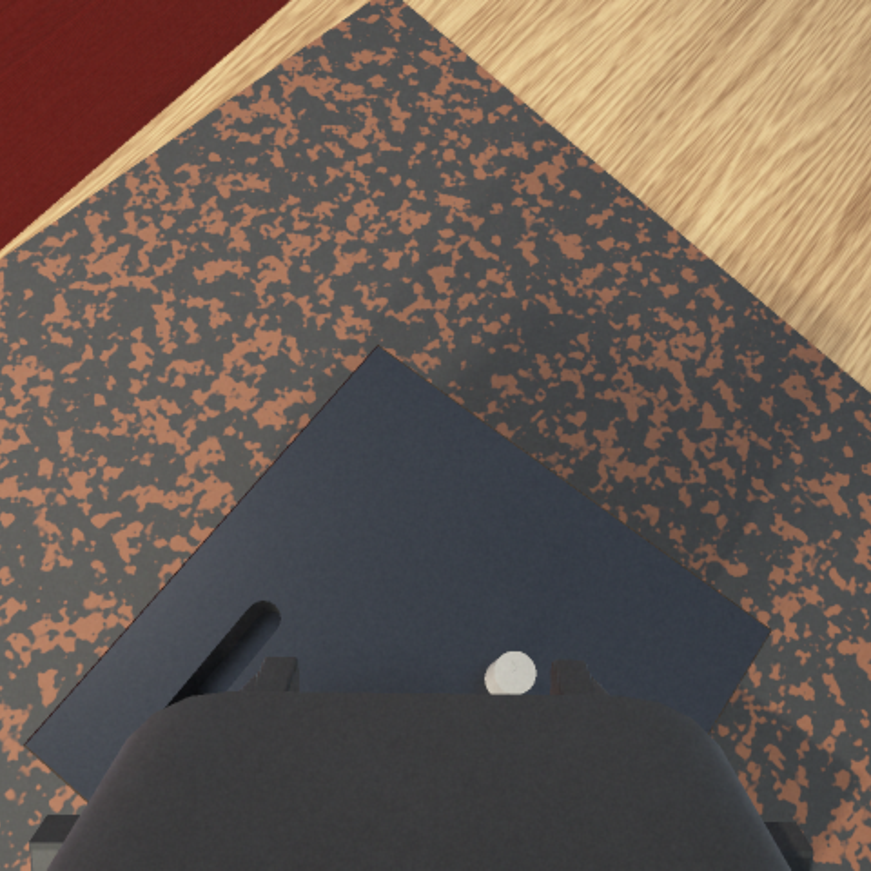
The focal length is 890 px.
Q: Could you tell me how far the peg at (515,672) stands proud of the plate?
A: About 0.7 inches.
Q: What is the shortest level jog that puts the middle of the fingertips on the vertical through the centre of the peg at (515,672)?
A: About 0.8 inches.
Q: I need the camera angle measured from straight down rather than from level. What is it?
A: About 20 deg.
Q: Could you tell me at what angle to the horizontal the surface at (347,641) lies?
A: About 0 deg.
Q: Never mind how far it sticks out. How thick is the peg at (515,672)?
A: About 0.3 inches.
